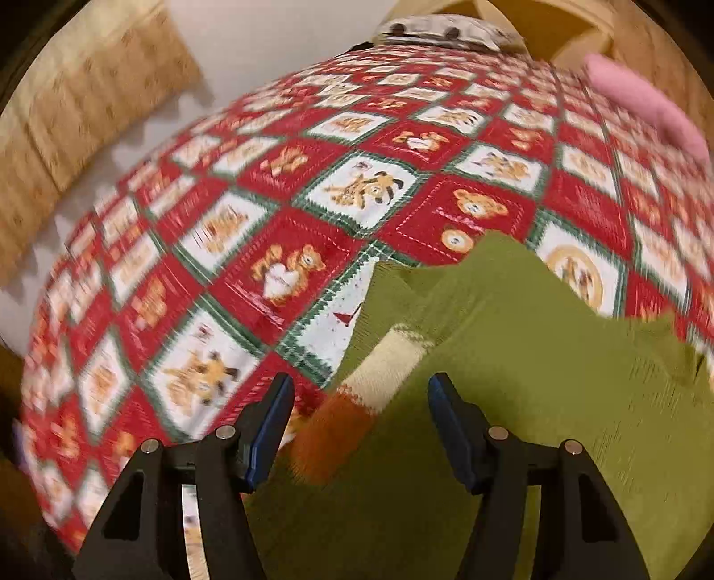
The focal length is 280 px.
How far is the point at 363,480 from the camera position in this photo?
0.339 ft

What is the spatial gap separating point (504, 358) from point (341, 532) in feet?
0.364

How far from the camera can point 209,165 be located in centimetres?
30.2

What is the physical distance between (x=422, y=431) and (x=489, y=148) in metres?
0.263

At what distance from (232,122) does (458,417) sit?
58.8cm

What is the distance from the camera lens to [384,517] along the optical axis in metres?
0.093

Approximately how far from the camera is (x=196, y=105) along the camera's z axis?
95.2 cm

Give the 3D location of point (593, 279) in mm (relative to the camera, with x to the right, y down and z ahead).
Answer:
(155, -18, 134)

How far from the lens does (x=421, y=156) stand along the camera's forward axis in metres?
0.222

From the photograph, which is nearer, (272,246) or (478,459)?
(478,459)

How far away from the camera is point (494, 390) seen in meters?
0.110

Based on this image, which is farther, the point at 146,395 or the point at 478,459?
the point at 146,395

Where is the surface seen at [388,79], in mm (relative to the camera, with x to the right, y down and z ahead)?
(58, -461, 415)

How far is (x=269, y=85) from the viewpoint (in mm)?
585

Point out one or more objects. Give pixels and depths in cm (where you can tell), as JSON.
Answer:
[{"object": "small green knit sweater", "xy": [527, 357], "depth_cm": 11.3}, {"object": "beige curtain", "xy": [80, 107]}, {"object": "pink pillow", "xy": [642, 107]}, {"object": "patterned pillow", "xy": [446, 29]}, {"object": "red teddy-bear quilt", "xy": [286, 222], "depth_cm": 20.1}]

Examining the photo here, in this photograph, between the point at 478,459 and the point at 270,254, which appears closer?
the point at 478,459

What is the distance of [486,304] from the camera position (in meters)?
0.129

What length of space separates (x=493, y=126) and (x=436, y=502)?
0.365 m
